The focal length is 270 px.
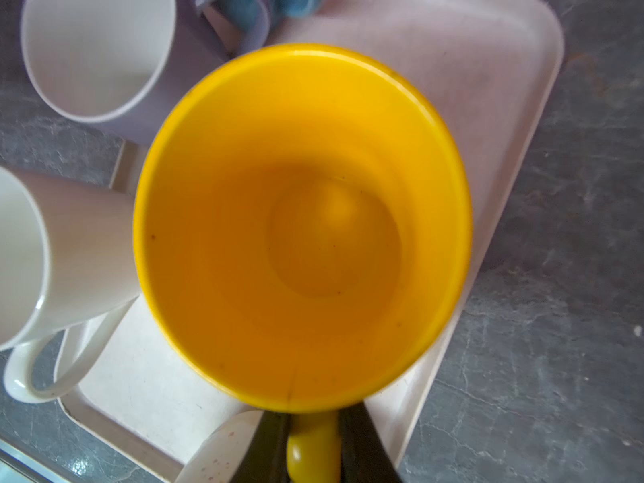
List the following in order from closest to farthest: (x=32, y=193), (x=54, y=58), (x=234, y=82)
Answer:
(x=234, y=82)
(x=32, y=193)
(x=54, y=58)

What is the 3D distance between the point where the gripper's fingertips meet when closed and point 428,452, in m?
0.153

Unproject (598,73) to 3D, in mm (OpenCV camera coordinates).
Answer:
(172, -98, 175)

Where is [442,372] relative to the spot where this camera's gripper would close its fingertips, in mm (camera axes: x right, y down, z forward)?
(86, 34, 96)

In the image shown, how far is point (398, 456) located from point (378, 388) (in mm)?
163

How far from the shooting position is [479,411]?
19.0 cm

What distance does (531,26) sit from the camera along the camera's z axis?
0.173 meters

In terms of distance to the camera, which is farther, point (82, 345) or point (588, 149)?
point (82, 345)

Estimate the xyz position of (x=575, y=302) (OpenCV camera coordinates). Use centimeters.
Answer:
(16.1, 3.6, 18.1)

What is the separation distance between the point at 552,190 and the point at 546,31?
9.0cm

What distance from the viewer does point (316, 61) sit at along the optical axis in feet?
0.210

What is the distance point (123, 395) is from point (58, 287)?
0.157 metres

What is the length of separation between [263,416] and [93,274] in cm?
12.3

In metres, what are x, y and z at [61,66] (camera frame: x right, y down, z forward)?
(-0.140, -0.088, 0.137)

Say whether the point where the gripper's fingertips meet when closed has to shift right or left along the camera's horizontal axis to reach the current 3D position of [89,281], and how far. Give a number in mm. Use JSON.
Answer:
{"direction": "left", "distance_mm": 113}

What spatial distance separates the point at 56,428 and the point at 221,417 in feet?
0.551

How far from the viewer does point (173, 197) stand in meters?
0.074

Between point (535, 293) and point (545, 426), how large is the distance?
80 mm

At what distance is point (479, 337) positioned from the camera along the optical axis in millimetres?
189

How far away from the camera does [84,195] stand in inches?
5.49

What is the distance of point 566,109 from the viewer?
178mm

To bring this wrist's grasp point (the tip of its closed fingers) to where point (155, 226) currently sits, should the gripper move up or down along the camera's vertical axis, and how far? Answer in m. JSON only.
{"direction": "up", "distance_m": 0.053}

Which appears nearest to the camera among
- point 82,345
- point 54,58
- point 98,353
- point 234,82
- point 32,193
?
point 234,82

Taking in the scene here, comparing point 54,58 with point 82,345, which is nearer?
point 54,58

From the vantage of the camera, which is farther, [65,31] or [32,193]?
[65,31]

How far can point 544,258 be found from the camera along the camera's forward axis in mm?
182

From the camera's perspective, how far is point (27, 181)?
11.3 cm
